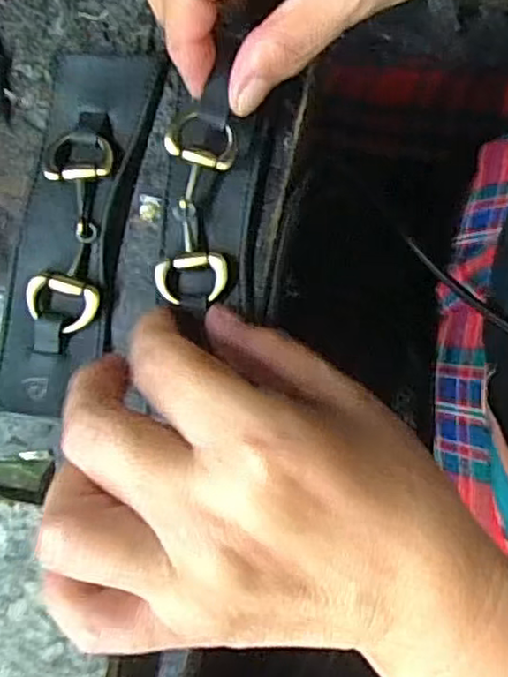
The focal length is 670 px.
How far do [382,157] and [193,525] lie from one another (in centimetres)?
33.7

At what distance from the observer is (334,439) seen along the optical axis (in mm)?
191

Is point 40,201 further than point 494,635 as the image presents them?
Yes

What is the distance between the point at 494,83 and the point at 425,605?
0.340 meters

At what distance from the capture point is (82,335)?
248 millimetres

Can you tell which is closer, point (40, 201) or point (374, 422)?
point (374, 422)

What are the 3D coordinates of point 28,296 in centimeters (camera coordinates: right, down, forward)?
(-7.9, -1.6, 24.4)

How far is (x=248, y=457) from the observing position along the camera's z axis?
0.180m

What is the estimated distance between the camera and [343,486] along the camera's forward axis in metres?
0.187

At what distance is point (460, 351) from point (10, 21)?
0.253m

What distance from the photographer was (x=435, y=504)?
0.656 ft

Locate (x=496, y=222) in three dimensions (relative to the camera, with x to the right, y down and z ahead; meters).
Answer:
(0.126, -0.061, 0.333)

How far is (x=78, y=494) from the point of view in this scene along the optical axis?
0.192 meters

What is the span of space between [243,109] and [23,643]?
0.612 ft

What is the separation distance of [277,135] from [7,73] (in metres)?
0.108

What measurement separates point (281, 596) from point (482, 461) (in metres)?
0.170

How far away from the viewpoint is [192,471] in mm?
186

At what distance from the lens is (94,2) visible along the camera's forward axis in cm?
25.9

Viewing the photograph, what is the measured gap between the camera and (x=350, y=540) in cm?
18.9

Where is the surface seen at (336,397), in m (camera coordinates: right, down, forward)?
(0.026, 0.018, 0.211)
